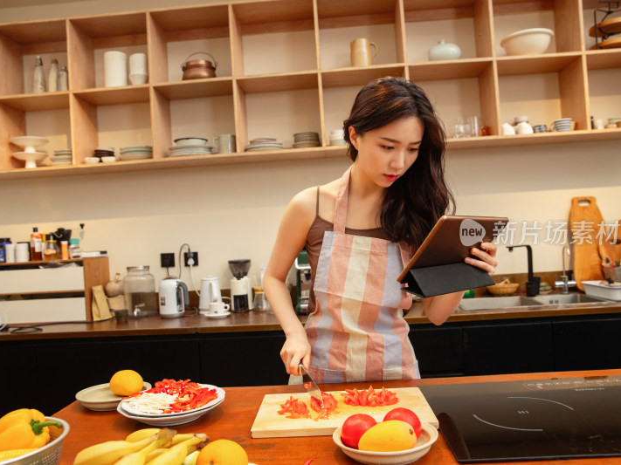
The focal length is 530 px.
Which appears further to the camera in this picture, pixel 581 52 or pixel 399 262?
pixel 581 52

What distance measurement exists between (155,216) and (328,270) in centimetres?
205

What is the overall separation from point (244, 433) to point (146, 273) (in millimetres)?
2218

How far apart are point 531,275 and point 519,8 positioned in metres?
1.61

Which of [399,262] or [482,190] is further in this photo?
[482,190]

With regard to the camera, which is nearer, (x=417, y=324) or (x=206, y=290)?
(x=417, y=324)

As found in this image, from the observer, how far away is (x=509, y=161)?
10.6 feet

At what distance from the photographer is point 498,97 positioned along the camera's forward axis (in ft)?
9.41

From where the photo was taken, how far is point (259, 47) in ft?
10.9

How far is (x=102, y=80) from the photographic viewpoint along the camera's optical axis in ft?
11.1

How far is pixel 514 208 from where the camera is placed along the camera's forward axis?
3.24m

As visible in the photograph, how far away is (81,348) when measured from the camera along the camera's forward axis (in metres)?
2.68

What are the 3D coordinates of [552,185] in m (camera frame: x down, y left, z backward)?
(-0.29, -1.48, -3.23)

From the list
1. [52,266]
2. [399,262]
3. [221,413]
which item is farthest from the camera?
[52,266]

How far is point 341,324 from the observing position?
1.54 meters

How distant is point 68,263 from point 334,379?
208 cm

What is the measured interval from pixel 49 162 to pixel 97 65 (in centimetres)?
71

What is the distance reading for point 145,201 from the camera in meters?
3.34

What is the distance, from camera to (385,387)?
4.42 feet

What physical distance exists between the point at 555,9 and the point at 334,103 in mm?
1432

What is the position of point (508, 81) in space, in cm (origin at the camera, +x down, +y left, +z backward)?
(-93, -121, -323)

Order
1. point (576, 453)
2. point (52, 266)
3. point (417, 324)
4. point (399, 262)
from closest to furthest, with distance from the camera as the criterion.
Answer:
point (576, 453) → point (399, 262) → point (417, 324) → point (52, 266)

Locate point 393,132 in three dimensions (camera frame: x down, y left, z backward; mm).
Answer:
(-268, -221, -1405)
